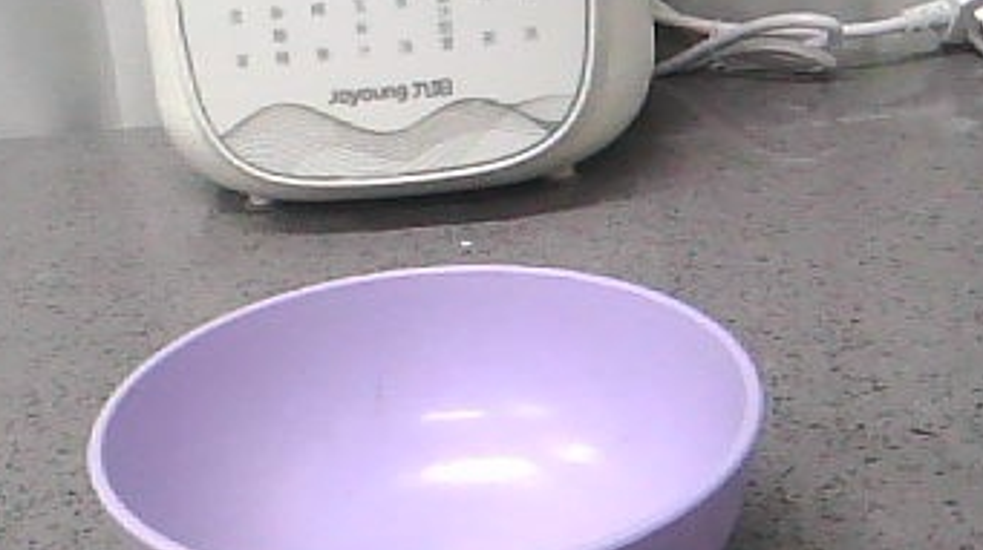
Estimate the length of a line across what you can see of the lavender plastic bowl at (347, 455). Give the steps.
Actual size ≈ 12.6 cm
Edges: (90, 446), (744, 469)
Size in pixels = √((744 - 90)² + (469 - 446)²) = 654 px
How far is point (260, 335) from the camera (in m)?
0.334
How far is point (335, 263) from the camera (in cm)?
51.8
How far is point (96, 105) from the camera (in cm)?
73.2
